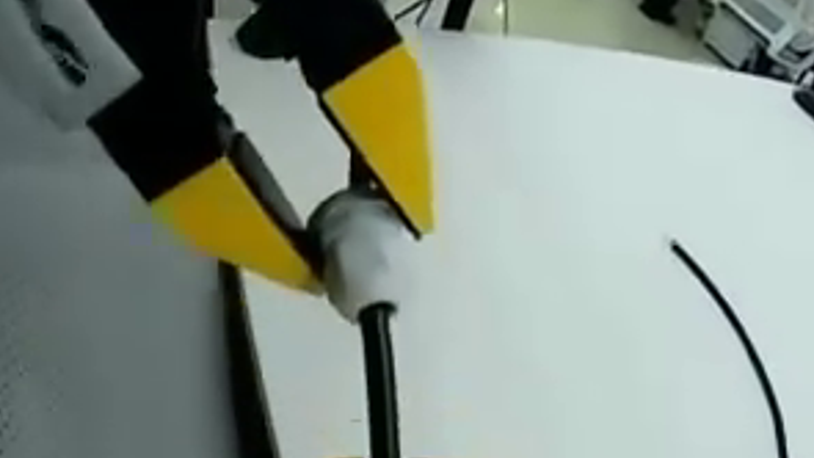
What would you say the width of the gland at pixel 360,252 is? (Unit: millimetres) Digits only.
21
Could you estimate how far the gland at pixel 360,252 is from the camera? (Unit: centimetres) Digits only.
12.5
